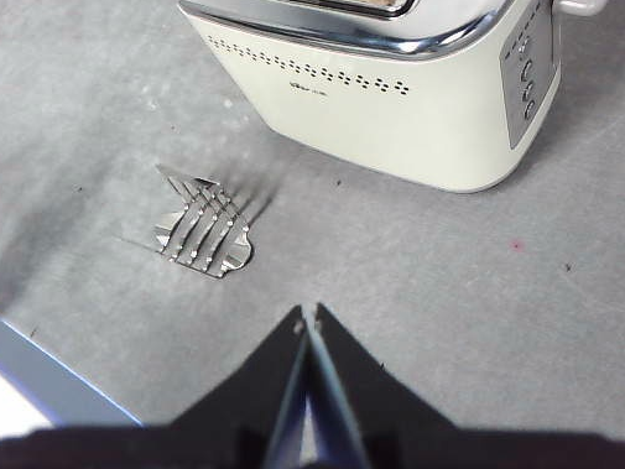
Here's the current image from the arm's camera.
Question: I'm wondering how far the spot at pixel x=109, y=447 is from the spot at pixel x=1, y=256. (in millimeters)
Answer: The segment joining the spot at pixel x=1, y=256 and the spot at pixel x=109, y=447 has a length of 650 millimeters.

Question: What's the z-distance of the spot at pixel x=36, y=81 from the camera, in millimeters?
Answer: The estimated depth of the spot at pixel x=36, y=81 from the camera is 740 millimeters.

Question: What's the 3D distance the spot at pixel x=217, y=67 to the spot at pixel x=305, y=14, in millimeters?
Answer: distance from the spot at pixel x=217, y=67 to the spot at pixel x=305, y=14 is roughly 309 millimeters

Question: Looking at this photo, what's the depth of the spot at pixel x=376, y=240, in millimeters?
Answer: The distance from the camera to the spot at pixel x=376, y=240 comes out to 463 millimeters.

